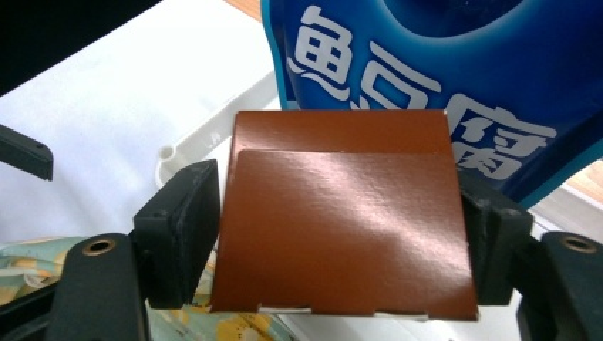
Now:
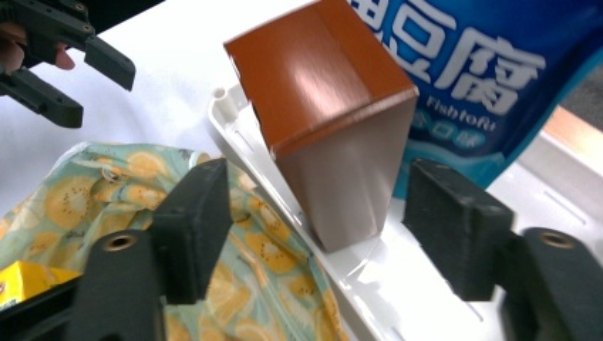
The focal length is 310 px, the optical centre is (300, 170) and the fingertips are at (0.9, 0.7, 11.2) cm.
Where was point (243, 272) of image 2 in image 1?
out of view
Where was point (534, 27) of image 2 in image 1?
[540, 101]
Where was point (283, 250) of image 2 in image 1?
[267, 338]
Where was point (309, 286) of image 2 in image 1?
out of view
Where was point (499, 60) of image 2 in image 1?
[499, 130]
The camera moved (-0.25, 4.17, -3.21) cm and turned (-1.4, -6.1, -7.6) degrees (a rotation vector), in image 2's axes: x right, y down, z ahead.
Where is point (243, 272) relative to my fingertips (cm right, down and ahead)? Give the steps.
In image 1: out of view, so can't triangulate
Depth ≈ 18.0 cm
Right of the camera = (x - centre x) * depth / focal length = (243 - 300) * 18.0 / 310 = -3.3 cm
Down from the camera = (y - centre y) * depth / focal length = (272 - 170) * 18.0 / 310 = 5.9 cm
Offset = (right, down, depth) - fingertips = (-3.3, 5.9, 18.0) - (0.9, 0.7, 11.2) = (-4.2, 5.2, 6.8) cm
Between the fingers? no
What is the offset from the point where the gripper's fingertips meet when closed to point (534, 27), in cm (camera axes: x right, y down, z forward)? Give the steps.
In image 1: (540, 101)
Lens distortion: small
With the camera's turn undone = (540, 101) rotated by (1.4, 6.1, 7.6) degrees = (608, 124)
Disparity in y = 124 - 27 = 97 px
Pixels from centre = 124 - 170 = -46 px
Depth = (focal length * move down - pixels from centre * move ahead) / disparity = (310 * 4.17 - (-46) * (-3.21)) / 97 = (1292.7 - 147.66) / 97 = 1145.04 / 97 = 11.8 cm
Right of the camera = (x - centre x) * depth / focal length = (534 - 300) * 11.8 / 310 = 8.9 cm
Down from the camera = (y - centre y) * depth / focal length = (27 - 170) * 11.8 / 310 = -5.4 cm
Offset = (right, down, depth) - fingertips = (8.9, -5.4, 11.8) - (0.9, 0.7, 11.2) = (8.0, -6.1, 0.6) cm
Between the fingers? no
